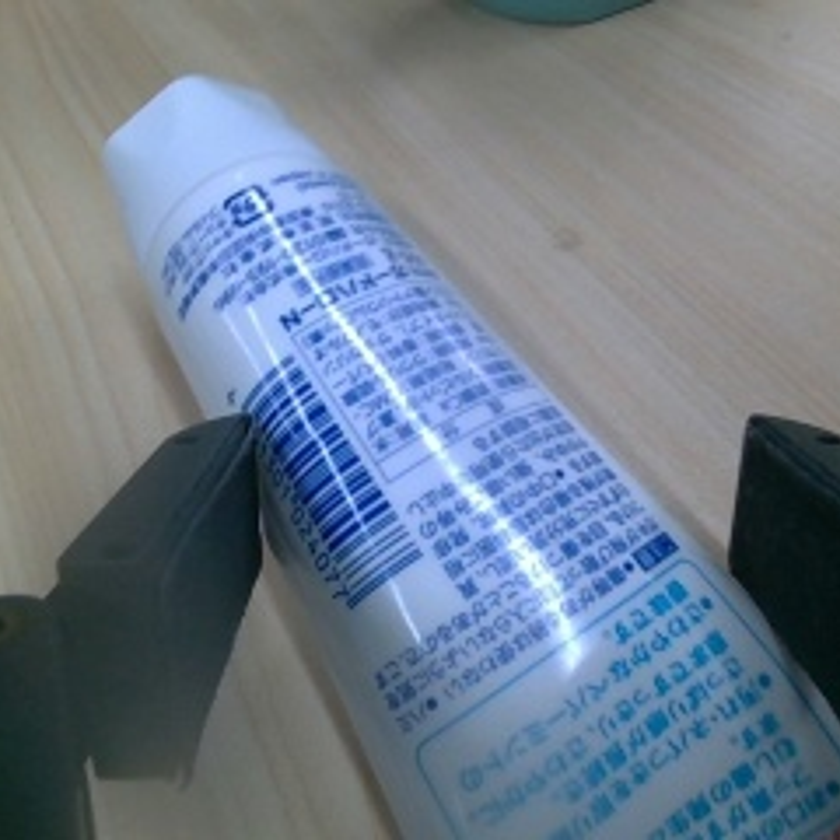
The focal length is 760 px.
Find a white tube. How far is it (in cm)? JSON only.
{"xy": [390, 421], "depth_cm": 10.1}
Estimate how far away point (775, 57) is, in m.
0.18
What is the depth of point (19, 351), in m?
0.15
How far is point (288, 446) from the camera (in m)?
0.09
